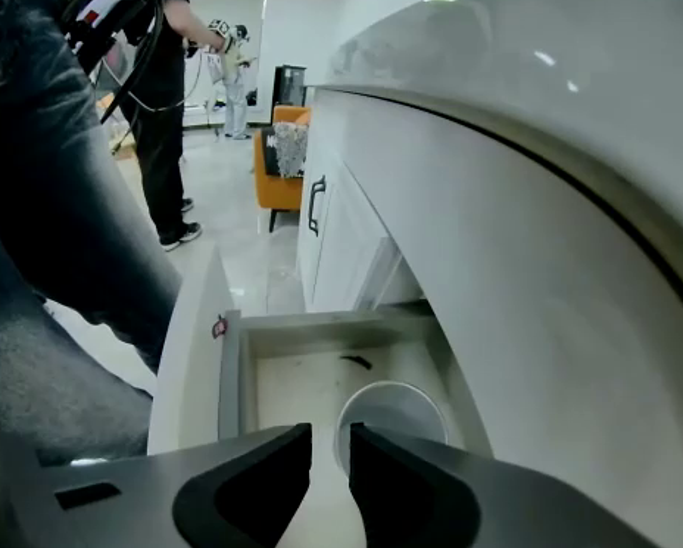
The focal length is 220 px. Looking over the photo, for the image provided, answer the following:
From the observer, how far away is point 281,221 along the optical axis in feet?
4.560

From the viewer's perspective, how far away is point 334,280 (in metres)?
0.372

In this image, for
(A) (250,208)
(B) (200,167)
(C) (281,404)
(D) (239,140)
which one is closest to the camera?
(C) (281,404)

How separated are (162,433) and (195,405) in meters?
0.023

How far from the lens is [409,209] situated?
15.4 cm

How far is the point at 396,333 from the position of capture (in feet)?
0.788

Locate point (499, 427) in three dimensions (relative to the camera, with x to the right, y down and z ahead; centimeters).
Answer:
(7.0, 6.2, 6.9)

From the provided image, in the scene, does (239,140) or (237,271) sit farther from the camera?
(239,140)

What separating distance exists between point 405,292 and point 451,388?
125 millimetres

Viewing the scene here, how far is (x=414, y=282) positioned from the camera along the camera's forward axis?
0.226m

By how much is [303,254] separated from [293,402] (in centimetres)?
63.8

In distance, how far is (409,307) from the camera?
0.777ft

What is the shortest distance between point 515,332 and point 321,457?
7.67 inches

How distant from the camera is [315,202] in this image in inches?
19.42

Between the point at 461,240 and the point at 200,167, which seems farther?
the point at 200,167

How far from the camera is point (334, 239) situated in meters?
0.373

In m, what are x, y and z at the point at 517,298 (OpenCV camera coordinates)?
(0.069, 0.007, 0.074)
